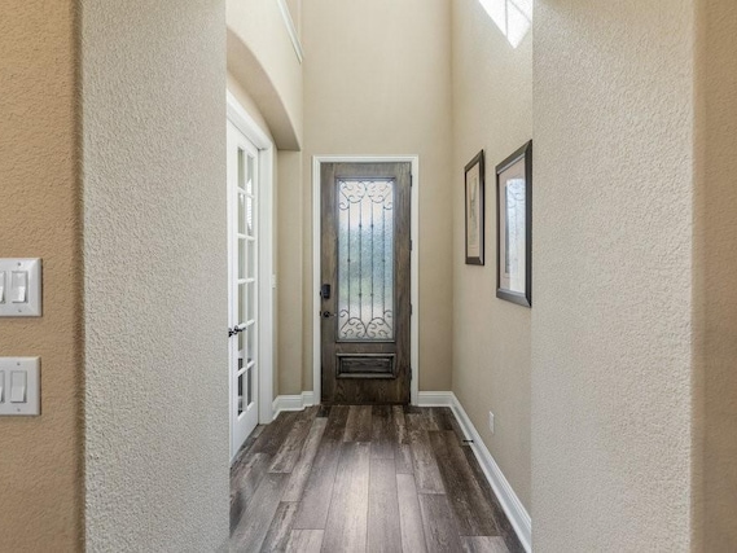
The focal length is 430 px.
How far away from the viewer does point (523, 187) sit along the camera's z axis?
6.58 feet

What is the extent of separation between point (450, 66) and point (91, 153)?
3683mm

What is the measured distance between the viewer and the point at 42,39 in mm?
852

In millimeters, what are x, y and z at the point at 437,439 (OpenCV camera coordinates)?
(502, 1188, 3160)

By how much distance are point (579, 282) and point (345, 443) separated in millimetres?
2395

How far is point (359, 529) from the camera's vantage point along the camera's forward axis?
209 centimetres

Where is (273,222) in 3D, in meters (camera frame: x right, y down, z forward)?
(-0.81, -0.47, 3.73)

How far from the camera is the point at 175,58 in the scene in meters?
1.22

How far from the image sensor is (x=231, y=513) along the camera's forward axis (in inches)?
87.5

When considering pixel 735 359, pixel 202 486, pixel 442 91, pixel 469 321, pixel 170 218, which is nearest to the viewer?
pixel 735 359

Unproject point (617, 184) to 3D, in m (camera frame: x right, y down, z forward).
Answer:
(0.56, -0.21, 0.97)

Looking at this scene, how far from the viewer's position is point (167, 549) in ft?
3.85

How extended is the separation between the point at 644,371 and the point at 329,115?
3.59 m

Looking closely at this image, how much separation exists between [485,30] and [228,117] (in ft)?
5.62

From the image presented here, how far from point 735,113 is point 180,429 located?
4.82 ft

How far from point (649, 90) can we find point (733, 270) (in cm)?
39

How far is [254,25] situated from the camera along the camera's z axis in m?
2.45

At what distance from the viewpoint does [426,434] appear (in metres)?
3.26

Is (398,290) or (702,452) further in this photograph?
(398,290)

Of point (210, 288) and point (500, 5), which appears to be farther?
point (500, 5)

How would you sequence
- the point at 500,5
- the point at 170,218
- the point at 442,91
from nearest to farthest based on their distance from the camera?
the point at 170,218, the point at 500,5, the point at 442,91

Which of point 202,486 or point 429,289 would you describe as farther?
point 429,289

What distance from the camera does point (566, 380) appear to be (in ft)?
3.99
